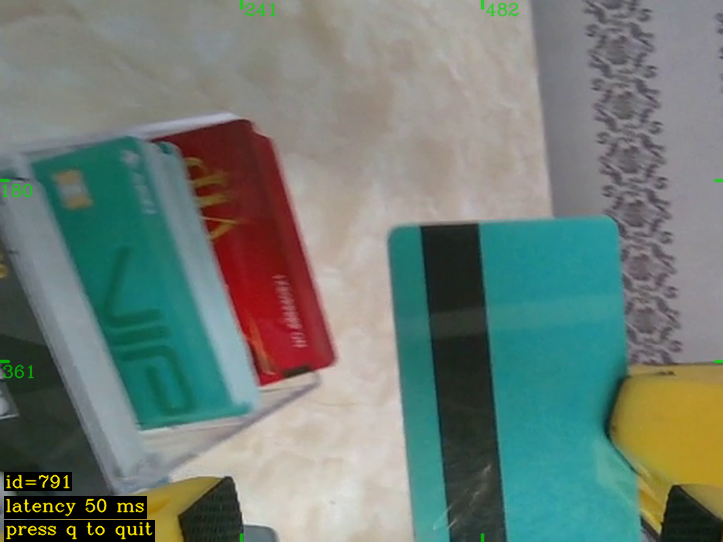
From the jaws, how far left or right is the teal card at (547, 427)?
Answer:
2.0 cm to the right.
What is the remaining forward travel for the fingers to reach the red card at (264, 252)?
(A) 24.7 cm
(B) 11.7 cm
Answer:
B
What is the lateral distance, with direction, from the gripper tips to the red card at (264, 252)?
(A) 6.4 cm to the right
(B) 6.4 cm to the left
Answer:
B
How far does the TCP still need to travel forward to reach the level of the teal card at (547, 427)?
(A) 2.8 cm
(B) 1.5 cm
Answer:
A
